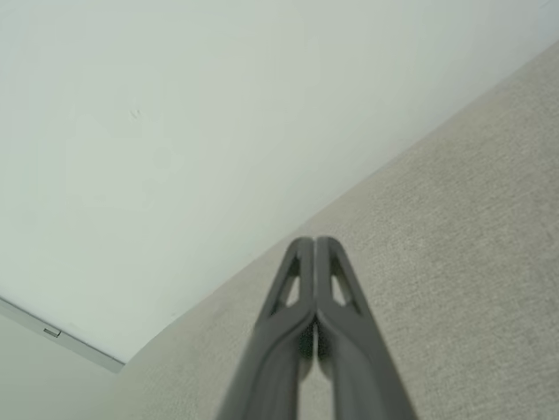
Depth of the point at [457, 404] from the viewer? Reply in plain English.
About 213 mm.
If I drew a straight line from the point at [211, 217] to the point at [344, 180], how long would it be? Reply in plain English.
257 mm
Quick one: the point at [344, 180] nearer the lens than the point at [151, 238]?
yep
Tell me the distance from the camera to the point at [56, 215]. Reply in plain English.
It's about 867 mm away.
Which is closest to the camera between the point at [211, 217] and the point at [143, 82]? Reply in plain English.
Pretty sure it's the point at [143, 82].
